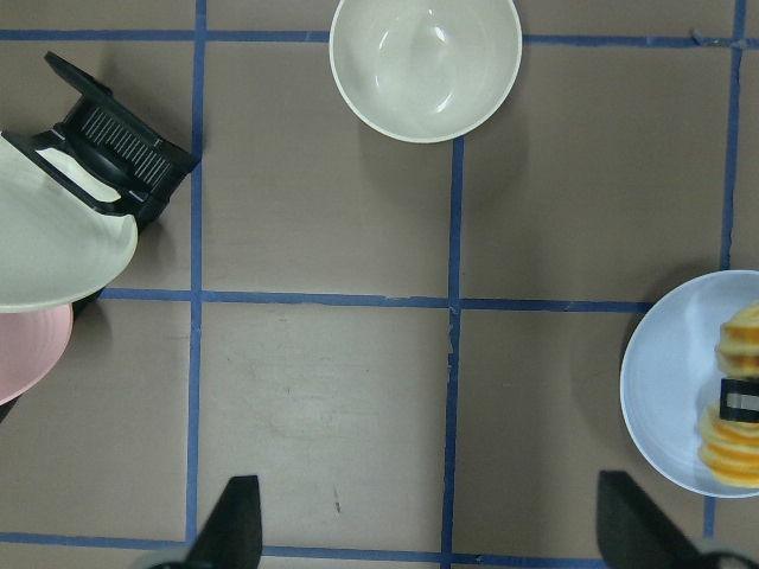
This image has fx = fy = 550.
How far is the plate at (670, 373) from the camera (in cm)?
48.9
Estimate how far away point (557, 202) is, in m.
0.499
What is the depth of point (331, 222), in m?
0.506
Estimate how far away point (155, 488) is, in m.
0.521
